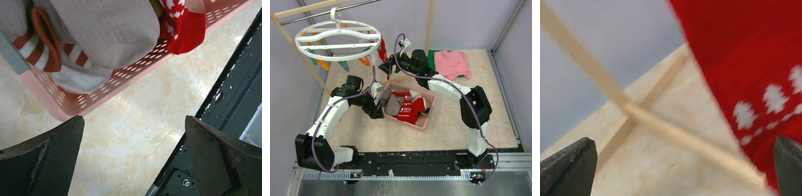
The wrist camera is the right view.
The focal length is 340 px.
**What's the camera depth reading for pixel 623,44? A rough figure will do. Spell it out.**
six hundred forty-nine millimetres

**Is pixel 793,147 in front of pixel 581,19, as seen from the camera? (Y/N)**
Y

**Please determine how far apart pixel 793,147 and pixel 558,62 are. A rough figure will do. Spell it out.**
five hundred fifty-nine millimetres

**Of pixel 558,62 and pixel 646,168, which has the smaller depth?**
pixel 646,168

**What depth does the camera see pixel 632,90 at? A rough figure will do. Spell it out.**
six hundred fourteen millimetres

